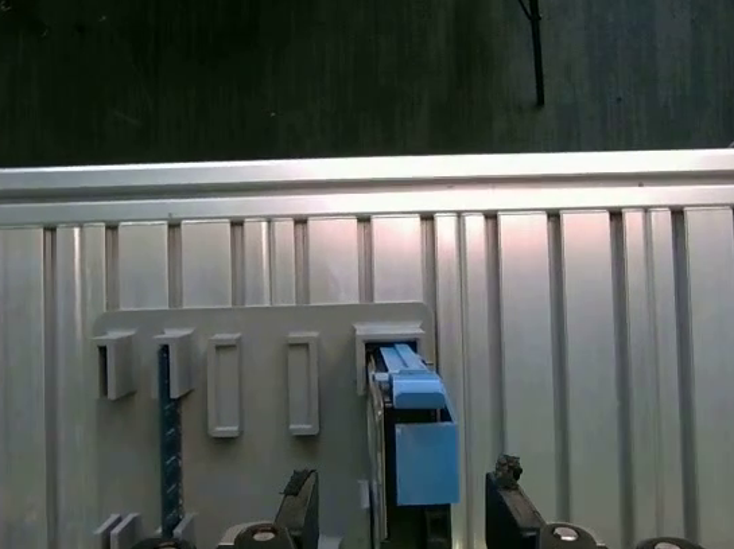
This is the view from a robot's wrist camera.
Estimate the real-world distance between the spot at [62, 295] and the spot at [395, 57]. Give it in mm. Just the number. 993
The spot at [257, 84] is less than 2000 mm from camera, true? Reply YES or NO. YES
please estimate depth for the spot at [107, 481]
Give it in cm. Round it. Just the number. 32
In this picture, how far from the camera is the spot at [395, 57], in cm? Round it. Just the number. 116
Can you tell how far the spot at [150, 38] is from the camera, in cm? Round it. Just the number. 115
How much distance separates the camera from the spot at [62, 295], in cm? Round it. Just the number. 33
